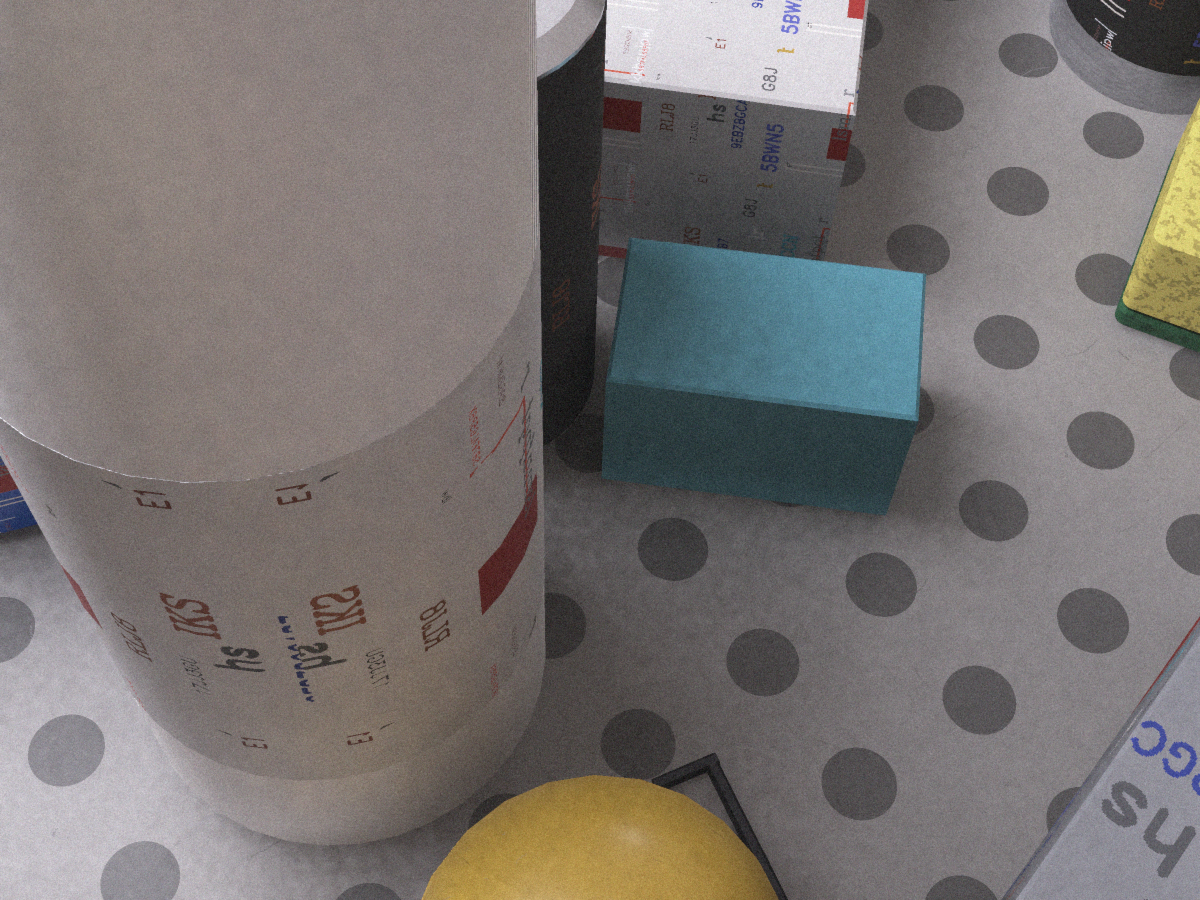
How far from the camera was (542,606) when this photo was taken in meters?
0.355

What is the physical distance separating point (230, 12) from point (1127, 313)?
12.29 inches

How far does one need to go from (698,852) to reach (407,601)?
7.1cm

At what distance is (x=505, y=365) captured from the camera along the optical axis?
250 millimetres

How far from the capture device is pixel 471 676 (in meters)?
0.319

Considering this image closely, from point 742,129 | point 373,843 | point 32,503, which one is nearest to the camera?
point 32,503

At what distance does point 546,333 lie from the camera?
367mm

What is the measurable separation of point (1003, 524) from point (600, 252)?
119 mm

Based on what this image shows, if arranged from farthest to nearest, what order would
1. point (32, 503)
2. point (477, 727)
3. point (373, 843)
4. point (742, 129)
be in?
point (742, 129), point (373, 843), point (477, 727), point (32, 503)

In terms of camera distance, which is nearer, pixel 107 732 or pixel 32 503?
pixel 32 503

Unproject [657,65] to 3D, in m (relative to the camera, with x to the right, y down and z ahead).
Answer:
(0.013, -0.085, 0.386)

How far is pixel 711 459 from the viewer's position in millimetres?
393

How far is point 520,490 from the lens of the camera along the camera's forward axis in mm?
287

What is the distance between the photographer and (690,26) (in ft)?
1.287

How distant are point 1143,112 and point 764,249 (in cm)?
12.0

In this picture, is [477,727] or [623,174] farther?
[623,174]

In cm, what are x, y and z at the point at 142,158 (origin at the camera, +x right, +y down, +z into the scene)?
(-4.5, -2.9, 17.3)

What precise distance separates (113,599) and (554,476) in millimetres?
150

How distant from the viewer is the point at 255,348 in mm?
205

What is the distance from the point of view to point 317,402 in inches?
8.62

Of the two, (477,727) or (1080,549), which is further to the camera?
(1080,549)

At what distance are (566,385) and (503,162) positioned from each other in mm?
180

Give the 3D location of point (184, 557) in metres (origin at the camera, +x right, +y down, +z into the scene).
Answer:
(-0.059, 0.015, 0.249)
